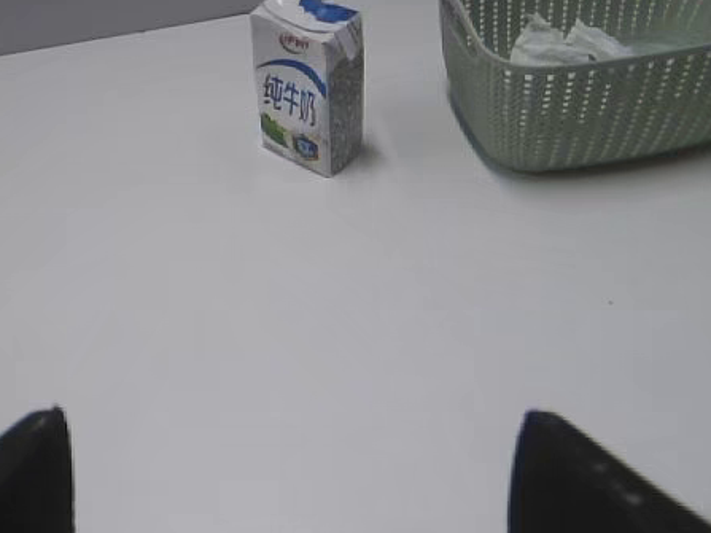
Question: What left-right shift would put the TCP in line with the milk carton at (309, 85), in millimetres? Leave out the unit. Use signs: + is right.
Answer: 19

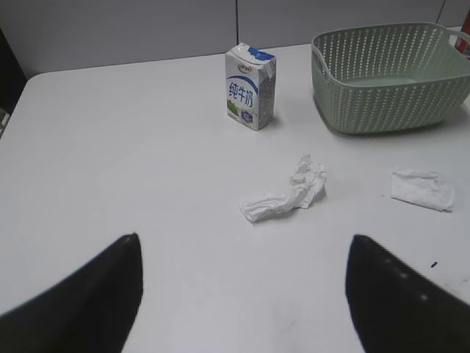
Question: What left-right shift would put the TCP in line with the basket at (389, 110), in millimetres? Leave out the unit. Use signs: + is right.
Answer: 194

